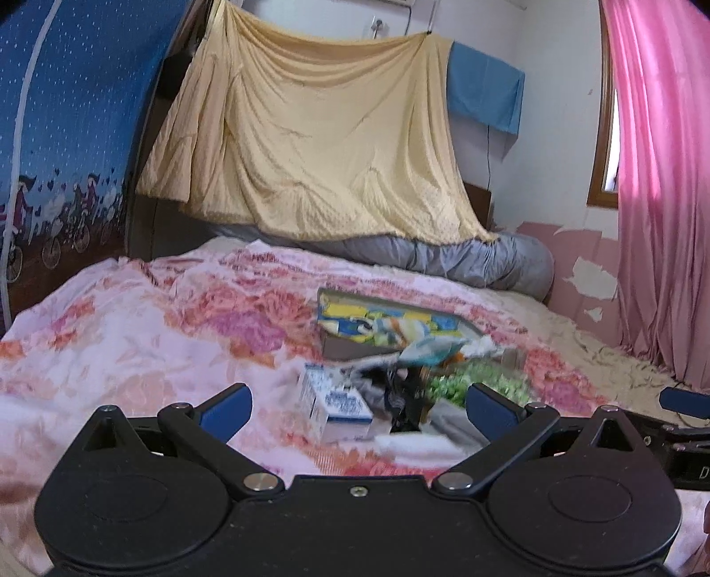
[request] How far away from the viewer does the point at (236,173) sit in feet?
[reply] 4.0 ft or so.
[request] distance from camera to the point at (582,87) in feet?
[reply] About 3.9 ft.
[request] What's the camera depth reading for the point at (595,195) in feet?
[reply] Somewhere near 3.9 ft.
[request] How far does the camera sit from the point at (556,366) in feet?
[reply] Roughly 2.1 ft from the viewpoint.
[request] Tell me the distance from the viewpoint to the point at (478,99). Measure in feet.
[reply] The point at (478,99) sits about 5.8 ft away.
[request] Estimate the true distance between the point at (333,65) and the point at (236,173). Measure in feet.
[reply] I get 2.8 ft.
[request] quick check: the point at (233,191) or the point at (333,65) closer to cam?
[reply] The point at (233,191) is nearer.
